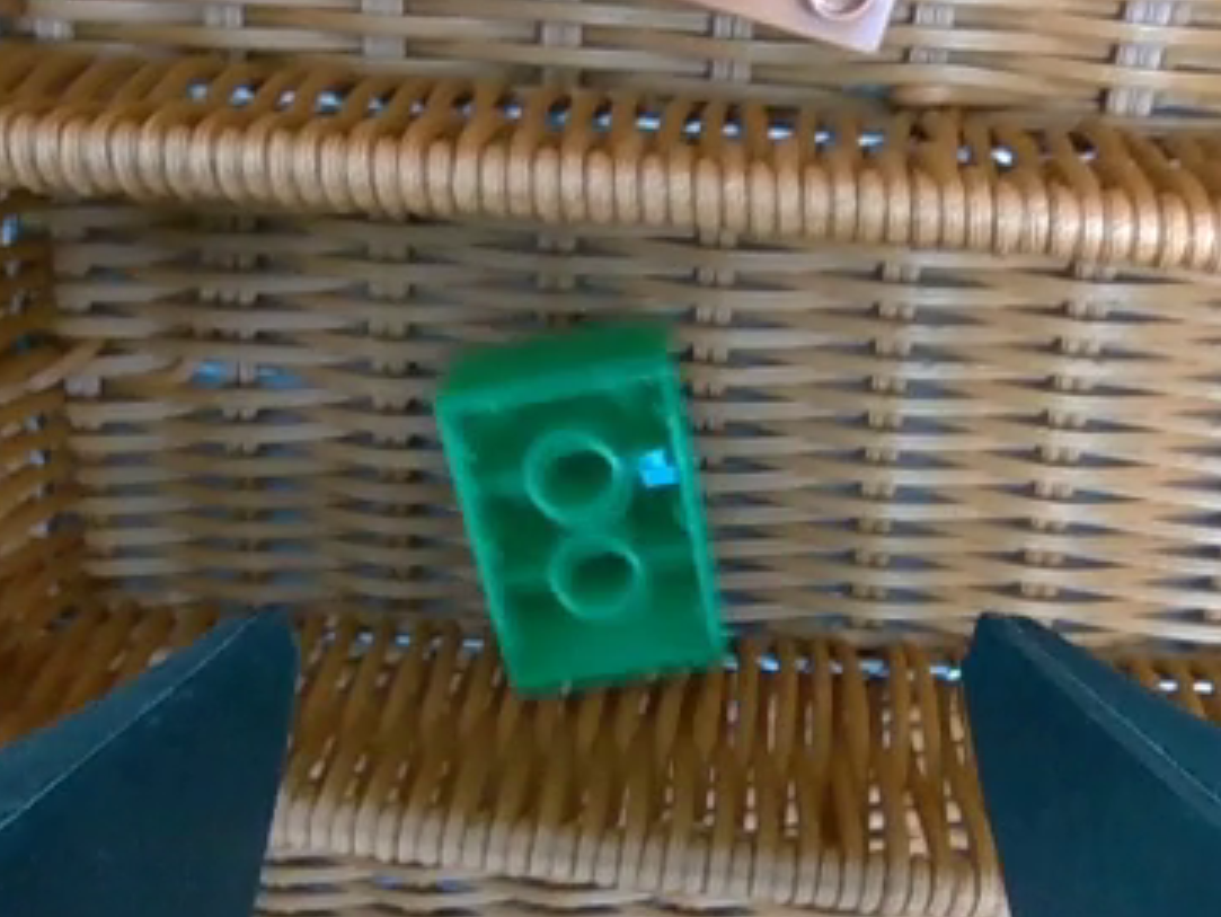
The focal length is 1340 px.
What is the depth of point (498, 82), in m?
0.183
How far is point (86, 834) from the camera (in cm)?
9.5
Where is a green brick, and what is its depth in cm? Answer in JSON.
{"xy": [569, 438], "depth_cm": 17.0}
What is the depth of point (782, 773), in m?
0.188
